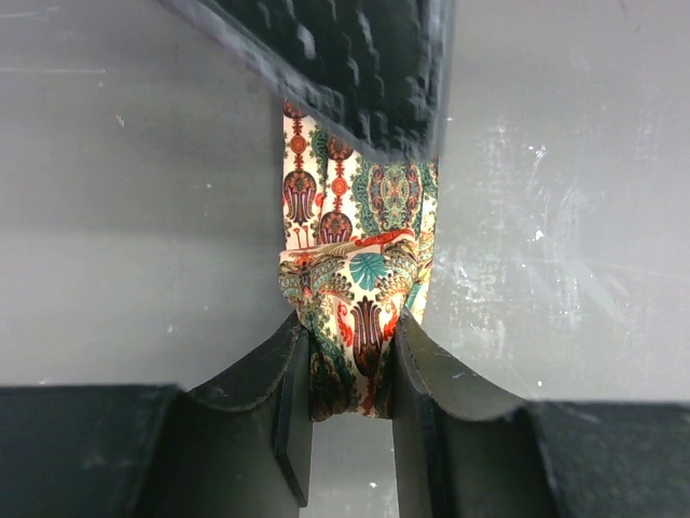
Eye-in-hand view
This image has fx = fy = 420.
Q1. What advance is still needed to bring the fingertips level with the fabric at column 360, row 216, in cm?
A1. 2.1

Q2. sideways move needed to align with the fabric at column 360, row 216, in cm?
A2. 0.2 right

